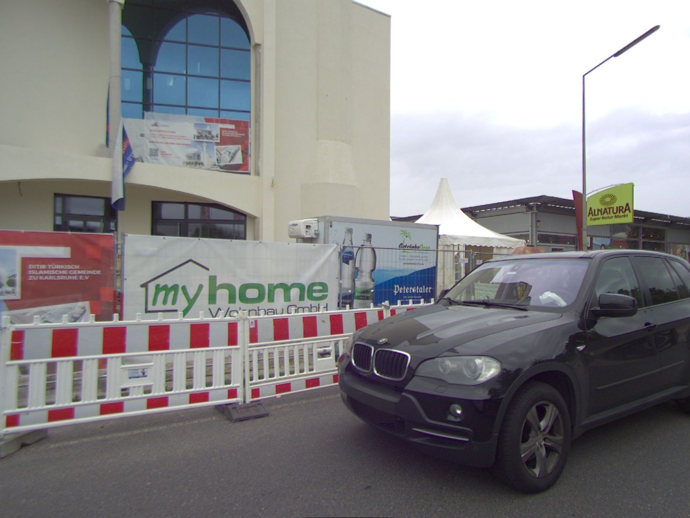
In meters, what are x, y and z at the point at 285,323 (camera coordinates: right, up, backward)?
(-0.72, -0.75, -5.17)

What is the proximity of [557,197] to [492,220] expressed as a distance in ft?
12.0

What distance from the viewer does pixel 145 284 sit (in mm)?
5888

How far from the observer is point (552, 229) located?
75.9 feet

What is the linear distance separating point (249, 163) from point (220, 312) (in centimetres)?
923

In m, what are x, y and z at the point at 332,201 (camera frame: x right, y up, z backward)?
(-0.44, 2.01, -15.61)

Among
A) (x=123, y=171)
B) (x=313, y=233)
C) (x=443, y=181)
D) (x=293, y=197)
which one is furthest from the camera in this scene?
(x=443, y=181)

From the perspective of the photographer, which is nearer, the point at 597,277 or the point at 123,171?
the point at 597,277

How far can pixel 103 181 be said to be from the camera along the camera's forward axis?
13.4 metres

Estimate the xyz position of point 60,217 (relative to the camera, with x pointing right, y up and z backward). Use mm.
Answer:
(-8627, 1205, -12985)

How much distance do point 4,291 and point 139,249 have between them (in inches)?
60.8

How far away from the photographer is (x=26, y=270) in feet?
17.2

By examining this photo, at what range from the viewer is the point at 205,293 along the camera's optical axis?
6352mm

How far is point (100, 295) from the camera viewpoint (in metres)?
5.60

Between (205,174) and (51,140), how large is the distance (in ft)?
14.8

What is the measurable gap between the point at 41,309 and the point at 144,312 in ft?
3.79

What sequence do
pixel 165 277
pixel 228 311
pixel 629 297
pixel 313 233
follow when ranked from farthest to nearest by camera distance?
pixel 313 233
pixel 228 311
pixel 165 277
pixel 629 297

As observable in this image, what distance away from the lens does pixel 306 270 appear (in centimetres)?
724

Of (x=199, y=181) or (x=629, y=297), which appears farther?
(x=199, y=181)

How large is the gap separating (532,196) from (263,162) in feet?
46.1

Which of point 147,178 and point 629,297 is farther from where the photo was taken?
point 147,178

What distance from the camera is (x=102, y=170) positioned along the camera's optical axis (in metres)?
12.0

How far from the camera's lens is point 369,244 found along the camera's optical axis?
9526mm
